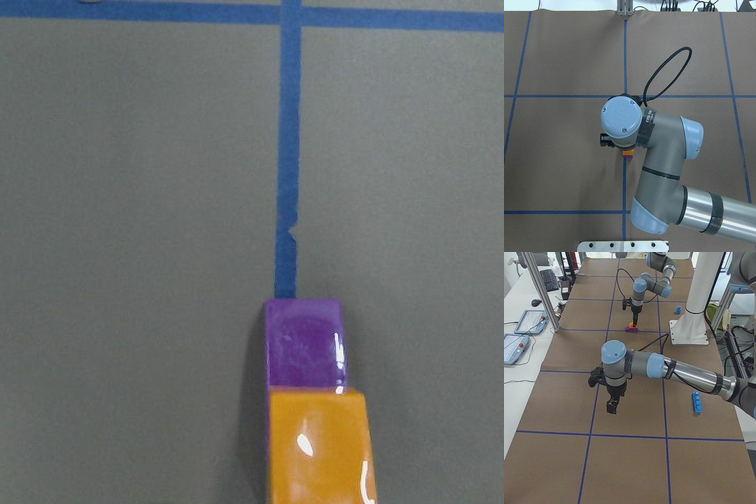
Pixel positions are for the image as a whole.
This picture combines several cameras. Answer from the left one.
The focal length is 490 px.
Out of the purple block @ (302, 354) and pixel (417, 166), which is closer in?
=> The purple block @ (302, 354).
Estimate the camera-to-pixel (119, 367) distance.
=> 8.4 inches.
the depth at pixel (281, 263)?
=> 8.6 inches.
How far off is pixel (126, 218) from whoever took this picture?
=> 8.7 inches.
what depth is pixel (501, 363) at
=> 8.3 inches.
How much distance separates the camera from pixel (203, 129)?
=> 8.9 inches.
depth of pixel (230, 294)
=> 8.5 inches.
